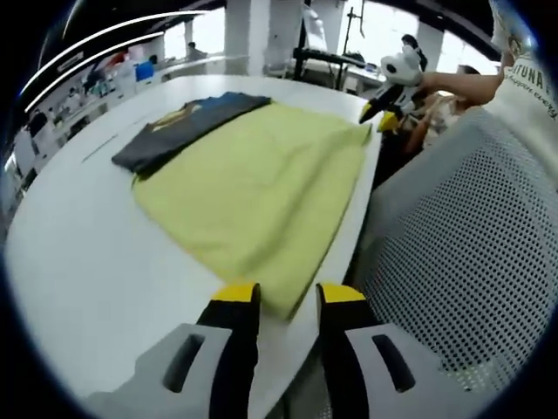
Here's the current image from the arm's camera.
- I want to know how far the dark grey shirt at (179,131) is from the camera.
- Close to 26.7 cm.
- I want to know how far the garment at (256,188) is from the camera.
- Close to 19.8 cm.
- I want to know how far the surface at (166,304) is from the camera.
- Close to 11.2 cm.
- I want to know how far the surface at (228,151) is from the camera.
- Close to 24.3 cm.
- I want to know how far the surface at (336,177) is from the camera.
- Close to 21.8 cm.
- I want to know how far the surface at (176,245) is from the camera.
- Close to 14.9 cm.
